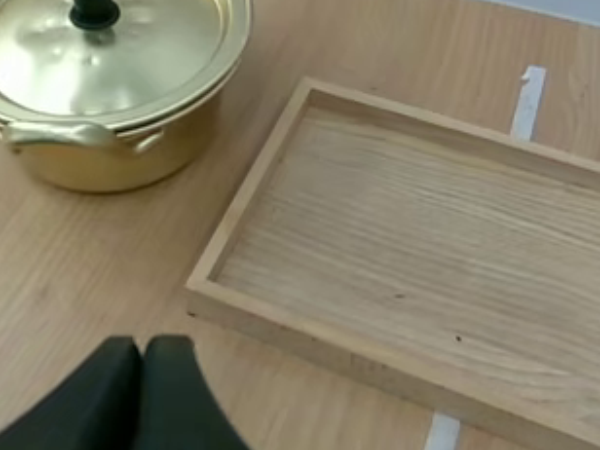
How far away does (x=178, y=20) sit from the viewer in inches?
15.79

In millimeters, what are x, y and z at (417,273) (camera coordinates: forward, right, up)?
(391, 58, -24)

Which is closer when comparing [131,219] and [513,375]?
[513,375]

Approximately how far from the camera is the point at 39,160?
38.8 centimetres

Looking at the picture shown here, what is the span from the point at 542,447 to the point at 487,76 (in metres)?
0.242

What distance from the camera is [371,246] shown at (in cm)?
40.0

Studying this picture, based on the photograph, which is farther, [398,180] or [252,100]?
[252,100]

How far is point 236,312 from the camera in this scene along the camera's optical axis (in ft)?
1.183

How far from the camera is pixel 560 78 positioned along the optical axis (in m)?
0.494

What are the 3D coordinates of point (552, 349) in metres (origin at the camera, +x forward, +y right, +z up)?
(0.370, 0.117, -0.058)

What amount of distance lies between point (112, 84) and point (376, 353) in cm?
18.2

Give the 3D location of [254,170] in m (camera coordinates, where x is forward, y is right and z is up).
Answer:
(0.405, -0.025, 0.030)

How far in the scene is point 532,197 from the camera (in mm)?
423

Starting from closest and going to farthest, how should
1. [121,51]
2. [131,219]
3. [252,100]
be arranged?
[121,51], [131,219], [252,100]

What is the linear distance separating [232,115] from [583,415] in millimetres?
250

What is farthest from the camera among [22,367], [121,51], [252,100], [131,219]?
[252,100]

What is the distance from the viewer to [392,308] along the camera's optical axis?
37.8cm

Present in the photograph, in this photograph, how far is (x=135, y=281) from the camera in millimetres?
389

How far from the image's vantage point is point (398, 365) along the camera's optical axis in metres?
0.346

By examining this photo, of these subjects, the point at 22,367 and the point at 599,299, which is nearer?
the point at 22,367

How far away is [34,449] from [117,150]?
30.0cm

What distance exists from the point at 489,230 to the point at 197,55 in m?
0.179

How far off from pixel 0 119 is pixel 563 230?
293 mm
